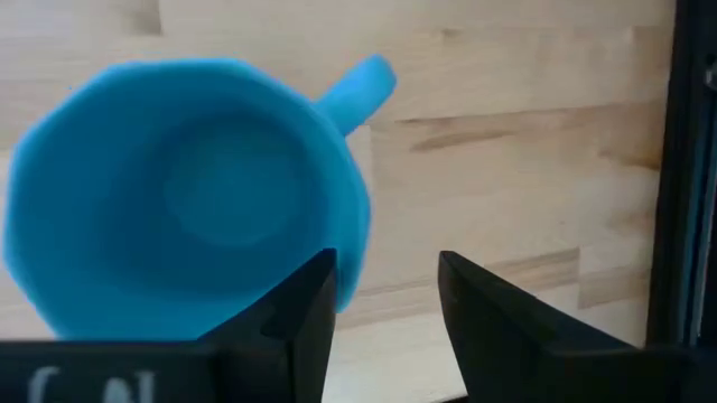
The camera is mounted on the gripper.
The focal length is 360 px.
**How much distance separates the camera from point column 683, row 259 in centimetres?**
About 26.1 cm.

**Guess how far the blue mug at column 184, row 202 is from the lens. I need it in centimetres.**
Roughly 18.4 cm from the viewpoint.

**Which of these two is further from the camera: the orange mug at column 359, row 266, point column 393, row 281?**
No orange mug in view, so I can't say.

